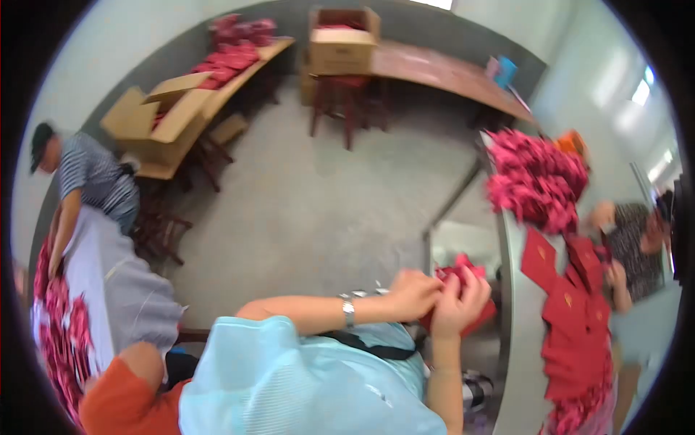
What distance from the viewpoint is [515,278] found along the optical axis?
15.94 inches

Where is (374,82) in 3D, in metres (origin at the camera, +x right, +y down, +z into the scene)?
(0.183, -1.123, 1.433)

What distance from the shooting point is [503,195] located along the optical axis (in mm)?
487

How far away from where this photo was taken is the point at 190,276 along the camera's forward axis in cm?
118.0

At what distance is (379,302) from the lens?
0.332 meters

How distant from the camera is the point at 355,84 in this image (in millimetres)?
1423

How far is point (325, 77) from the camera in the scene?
1413 mm

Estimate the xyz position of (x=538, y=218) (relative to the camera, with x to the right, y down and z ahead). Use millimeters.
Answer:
(500, -26, 434)

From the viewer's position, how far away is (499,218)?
498mm

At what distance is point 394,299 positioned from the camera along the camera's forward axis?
331 mm

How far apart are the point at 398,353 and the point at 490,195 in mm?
485

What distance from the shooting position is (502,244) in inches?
18.50

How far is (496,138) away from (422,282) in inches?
21.90

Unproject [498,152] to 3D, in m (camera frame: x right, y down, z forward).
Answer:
(0.452, -0.234, 0.538)
